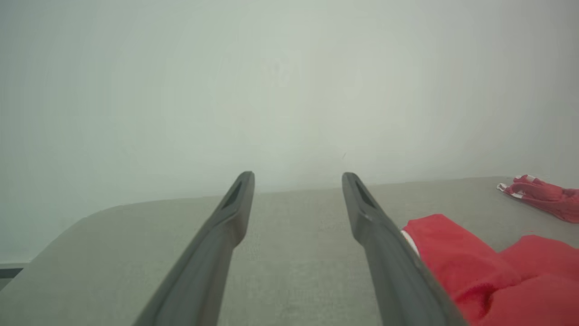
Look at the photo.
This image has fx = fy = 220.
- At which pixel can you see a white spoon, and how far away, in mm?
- not in frame
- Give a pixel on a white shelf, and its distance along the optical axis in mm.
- not in this picture
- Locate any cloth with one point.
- x=452, y=258
